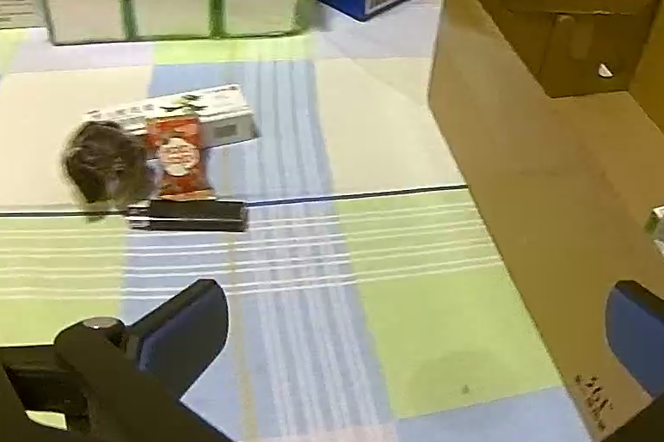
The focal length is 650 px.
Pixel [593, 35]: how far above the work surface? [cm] Its height is 7.0cm.
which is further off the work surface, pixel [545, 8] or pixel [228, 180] It's pixel [545, 8].
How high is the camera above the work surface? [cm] The camera is at 31.7cm.
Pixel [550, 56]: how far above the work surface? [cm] Its height is 4.9cm.
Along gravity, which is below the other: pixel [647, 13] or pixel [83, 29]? Pixel [83, 29] is lower.
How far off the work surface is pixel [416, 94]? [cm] Its height is 0.0cm.
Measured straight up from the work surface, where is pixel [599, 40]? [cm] It's 6.5cm up.
